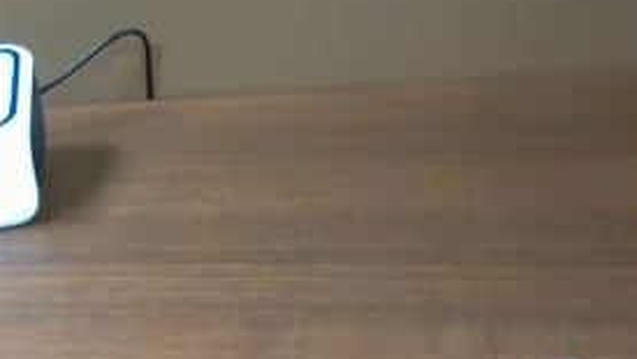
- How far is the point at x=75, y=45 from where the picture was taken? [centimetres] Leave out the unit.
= 60.1
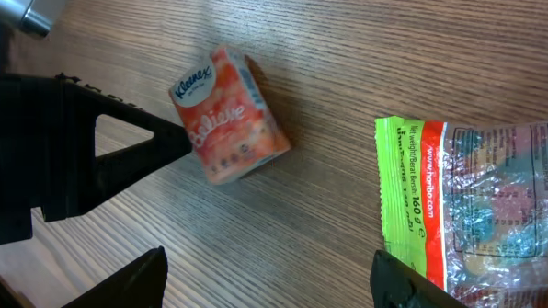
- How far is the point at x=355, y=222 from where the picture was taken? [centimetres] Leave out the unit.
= 17.4
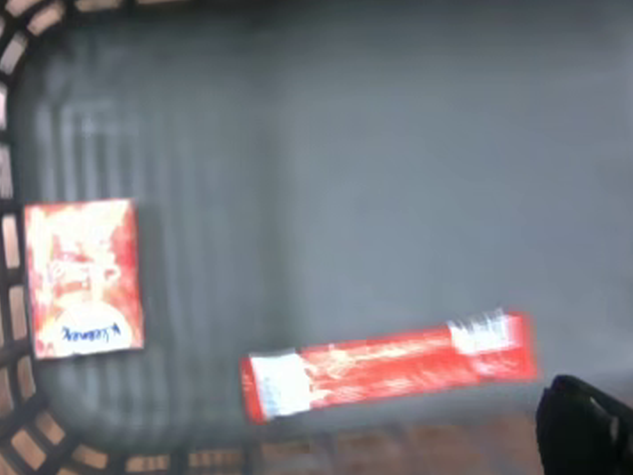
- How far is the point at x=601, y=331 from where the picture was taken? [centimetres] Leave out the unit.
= 33.8
